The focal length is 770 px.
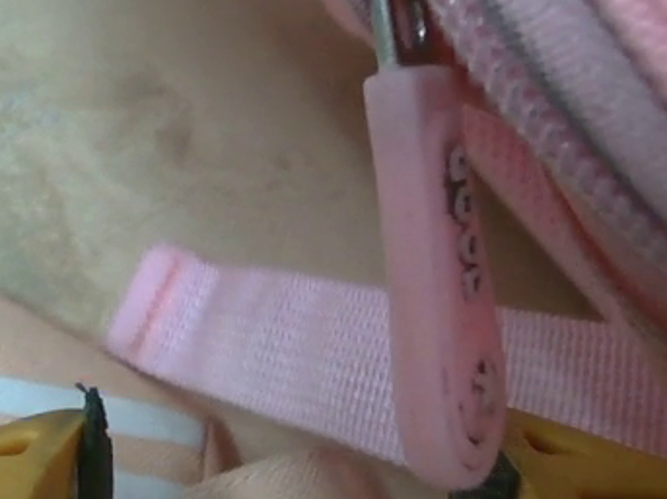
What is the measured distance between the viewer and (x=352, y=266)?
0.196 meters

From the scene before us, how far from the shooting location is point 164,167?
19.1 cm

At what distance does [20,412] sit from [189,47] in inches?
4.35

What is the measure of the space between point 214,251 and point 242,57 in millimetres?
64

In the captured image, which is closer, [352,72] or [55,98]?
[55,98]

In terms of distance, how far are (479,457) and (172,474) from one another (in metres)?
0.100

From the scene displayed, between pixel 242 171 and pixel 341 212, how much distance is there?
0.092 feet

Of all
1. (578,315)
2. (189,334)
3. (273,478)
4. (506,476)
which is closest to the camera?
(506,476)

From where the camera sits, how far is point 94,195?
181mm

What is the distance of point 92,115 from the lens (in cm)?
19.1

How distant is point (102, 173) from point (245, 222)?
3.8 cm

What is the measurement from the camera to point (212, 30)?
0.218 m

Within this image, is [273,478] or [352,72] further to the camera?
[352,72]

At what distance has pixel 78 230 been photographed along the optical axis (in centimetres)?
17.6

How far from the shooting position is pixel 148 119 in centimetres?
19.6

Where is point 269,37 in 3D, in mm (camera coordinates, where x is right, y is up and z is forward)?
(-19, 63, 223)

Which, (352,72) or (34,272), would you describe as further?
(352,72)

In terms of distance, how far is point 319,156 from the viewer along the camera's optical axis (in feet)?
0.684

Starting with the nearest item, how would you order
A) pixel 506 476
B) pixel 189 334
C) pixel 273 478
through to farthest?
pixel 506 476
pixel 273 478
pixel 189 334

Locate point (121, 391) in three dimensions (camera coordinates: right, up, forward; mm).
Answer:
(-45, -30, 162)

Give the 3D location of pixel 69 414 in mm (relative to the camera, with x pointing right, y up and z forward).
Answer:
(-30, -19, 86)

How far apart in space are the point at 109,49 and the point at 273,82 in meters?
0.047

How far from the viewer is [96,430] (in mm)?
91
